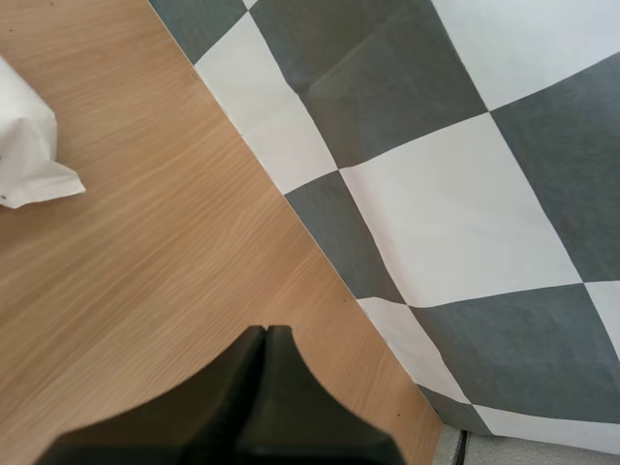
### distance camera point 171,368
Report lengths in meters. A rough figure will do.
About 0.29 meters.

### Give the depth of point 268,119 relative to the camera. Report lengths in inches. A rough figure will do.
The camera is 14 inches from point 268,119.

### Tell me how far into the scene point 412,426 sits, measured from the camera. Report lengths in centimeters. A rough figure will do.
Depth: 48 centimeters.

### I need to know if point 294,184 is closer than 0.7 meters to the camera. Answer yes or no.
yes

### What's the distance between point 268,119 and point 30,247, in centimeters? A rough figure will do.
About 22 centimeters.

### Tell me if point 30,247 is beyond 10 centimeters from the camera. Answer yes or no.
yes

